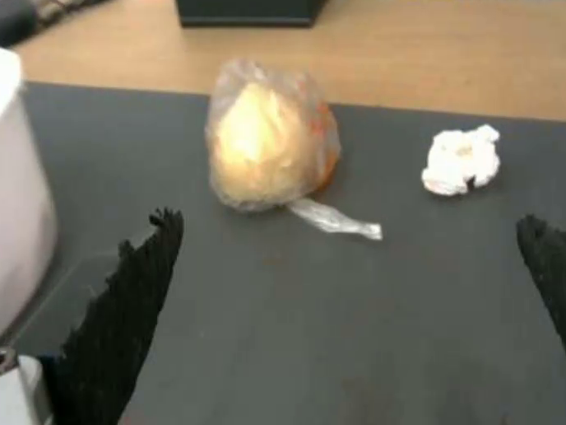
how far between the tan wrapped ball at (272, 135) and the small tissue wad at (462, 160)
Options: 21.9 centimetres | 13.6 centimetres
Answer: 13.6 centimetres
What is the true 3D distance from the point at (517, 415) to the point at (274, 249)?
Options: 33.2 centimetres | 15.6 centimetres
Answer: 15.6 centimetres
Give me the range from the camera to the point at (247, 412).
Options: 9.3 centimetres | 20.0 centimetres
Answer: 20.0 centimetres
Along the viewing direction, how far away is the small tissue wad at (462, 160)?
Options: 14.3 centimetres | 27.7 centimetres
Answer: 27.7 centimetres
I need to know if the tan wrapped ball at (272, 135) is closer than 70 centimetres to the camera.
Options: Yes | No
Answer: Yes
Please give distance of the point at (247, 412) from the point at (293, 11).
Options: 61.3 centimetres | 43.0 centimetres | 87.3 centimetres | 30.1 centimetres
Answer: 43.0 centimetres
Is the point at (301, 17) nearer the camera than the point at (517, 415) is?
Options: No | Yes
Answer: No
